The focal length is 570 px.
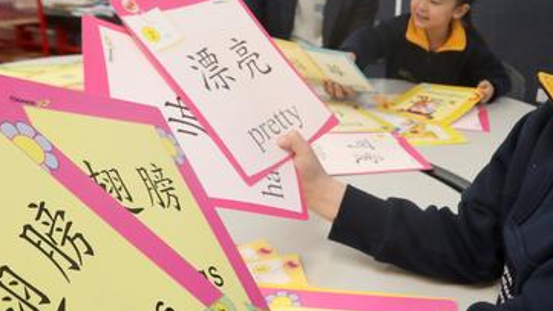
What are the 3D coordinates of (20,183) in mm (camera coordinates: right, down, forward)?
(-147, 16, 359)

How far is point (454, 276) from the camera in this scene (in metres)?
0.69

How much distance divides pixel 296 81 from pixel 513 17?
206 cm

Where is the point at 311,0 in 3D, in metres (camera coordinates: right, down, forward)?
(0.13, -0.55, 2.01)

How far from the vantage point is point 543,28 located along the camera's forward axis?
2.44 m

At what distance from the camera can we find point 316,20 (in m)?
2.04

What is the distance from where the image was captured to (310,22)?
2049 mm

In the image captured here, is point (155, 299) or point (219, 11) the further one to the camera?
point (219, 11)

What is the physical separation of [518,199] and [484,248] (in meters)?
0.09

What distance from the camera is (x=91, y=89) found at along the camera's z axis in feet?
2.44

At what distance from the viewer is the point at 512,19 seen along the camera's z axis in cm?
251

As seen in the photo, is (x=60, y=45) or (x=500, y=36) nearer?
(x=500, y=36)

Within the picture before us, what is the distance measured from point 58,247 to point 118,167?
0.11 m

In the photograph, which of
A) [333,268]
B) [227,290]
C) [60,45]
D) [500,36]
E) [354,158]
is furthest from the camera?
[60,45]

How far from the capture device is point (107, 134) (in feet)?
1.53

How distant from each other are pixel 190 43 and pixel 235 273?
37 centimetres

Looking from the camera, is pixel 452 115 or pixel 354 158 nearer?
pixel 354 158

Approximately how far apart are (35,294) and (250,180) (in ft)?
1.34

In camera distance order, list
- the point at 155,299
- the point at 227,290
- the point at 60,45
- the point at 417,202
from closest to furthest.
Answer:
the point at 155,299 → the point at 227,290 → the point at 417,202 → the point at 60,45

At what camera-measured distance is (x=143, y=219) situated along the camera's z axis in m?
0.43

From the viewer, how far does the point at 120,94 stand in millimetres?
734

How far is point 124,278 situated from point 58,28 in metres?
3.44

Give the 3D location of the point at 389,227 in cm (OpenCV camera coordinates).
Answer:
(15, 9, 71)
